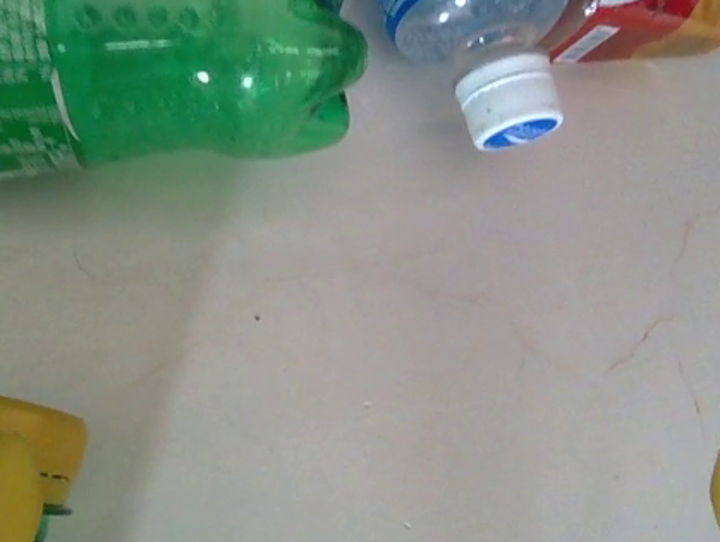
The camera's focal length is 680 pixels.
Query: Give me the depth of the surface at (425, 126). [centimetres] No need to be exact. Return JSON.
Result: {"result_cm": 24}
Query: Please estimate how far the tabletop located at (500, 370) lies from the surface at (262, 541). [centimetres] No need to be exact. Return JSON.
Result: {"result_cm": 9}
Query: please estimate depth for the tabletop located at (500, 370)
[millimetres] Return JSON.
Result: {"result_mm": 229}
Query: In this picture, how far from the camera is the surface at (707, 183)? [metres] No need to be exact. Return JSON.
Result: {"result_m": 0.30}
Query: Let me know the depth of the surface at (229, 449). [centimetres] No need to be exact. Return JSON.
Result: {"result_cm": 19}
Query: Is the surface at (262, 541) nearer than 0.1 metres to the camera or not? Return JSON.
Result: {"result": false}
